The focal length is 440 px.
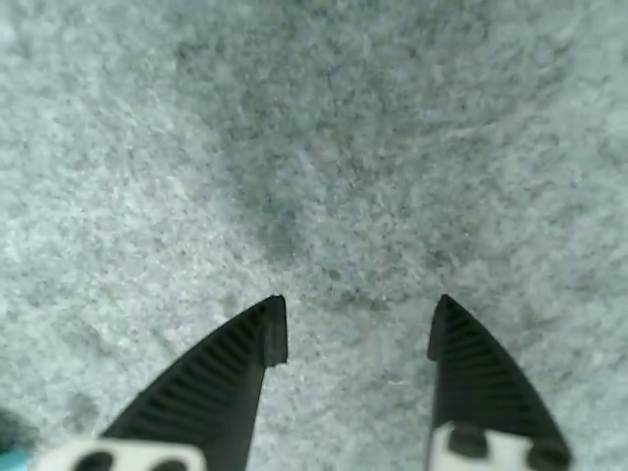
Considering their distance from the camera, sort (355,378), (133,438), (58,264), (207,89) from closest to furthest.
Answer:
(133,438)
(207,89)
(58,264)
(355,378)

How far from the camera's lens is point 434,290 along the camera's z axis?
0.14 metres

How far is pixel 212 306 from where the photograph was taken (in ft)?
0.46

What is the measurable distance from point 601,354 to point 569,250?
0.05m

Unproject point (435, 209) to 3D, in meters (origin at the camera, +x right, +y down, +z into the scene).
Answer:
(0.035, -0.008, 0.126)

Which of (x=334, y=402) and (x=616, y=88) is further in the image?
(x=334, y=402)

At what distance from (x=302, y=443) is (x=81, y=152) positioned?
5.22 inches

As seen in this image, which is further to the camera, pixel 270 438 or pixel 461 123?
pixel 270 438

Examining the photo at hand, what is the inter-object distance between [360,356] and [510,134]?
8.6cm

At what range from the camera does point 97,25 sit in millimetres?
100

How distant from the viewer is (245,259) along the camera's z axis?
0.13 m

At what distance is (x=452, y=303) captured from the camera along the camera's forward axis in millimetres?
120

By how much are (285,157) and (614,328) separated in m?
0.13

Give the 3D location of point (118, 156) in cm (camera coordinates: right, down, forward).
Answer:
(-5.0, -2.1, 11.5)

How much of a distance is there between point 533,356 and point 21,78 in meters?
0.17

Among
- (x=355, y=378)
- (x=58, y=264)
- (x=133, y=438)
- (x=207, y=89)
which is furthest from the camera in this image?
(x=355, y=378)

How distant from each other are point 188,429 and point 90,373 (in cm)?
8.9

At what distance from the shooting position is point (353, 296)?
0.14 meters

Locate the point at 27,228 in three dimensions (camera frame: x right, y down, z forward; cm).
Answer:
(-7.9, -0.2, 12.4)

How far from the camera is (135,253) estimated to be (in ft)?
0.43

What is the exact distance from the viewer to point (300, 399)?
164mm

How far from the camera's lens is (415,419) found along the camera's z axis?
0.17m

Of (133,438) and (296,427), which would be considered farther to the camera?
(296,427)
